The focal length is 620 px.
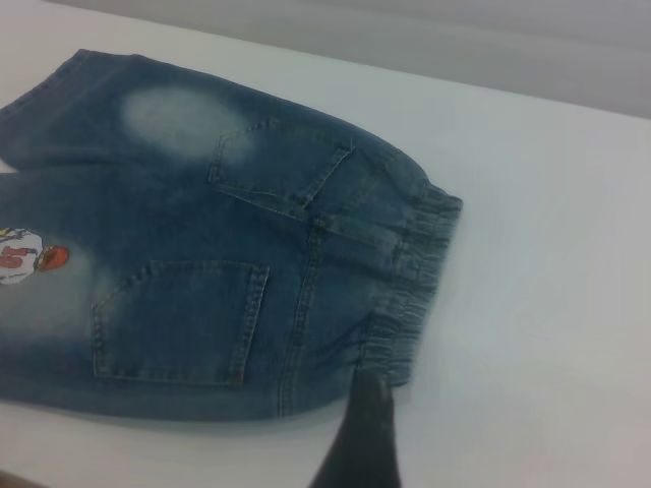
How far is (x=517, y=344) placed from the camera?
51.7cm

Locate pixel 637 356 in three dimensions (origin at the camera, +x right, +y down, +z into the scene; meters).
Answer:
(0.259, 0.087, 0.510)

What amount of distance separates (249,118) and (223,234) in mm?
172

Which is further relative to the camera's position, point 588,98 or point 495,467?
point 588,98

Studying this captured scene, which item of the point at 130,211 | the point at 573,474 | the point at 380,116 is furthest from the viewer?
the point at 380,116

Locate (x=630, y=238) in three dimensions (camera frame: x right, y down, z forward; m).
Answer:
(0.294, -0.011, 0.592)

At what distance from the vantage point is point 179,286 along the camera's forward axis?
0.510 metres

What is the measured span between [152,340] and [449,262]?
0.272 metres

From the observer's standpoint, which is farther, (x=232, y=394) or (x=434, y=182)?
(x=434, y=182)

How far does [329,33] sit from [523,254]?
438 millimetres

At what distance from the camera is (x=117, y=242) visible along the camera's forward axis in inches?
21.11

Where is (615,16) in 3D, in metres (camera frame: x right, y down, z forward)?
(0.342, -0.270, 0.721)

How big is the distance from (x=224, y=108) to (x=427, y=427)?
0.397m

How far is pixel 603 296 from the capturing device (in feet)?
1.799

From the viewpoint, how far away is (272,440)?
0.464 metres

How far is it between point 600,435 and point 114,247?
0.416 m

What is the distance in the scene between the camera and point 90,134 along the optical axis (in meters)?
0.638

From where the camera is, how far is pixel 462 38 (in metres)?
0.794

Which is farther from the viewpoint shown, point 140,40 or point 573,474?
point 140,40

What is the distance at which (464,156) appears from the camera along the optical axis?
669mm

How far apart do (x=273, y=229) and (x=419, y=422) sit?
0.669 feet

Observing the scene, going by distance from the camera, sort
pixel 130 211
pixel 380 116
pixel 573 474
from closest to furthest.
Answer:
pixel 573 474 < pixel 130 211 < pixel 380 116

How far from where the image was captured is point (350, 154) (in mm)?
623
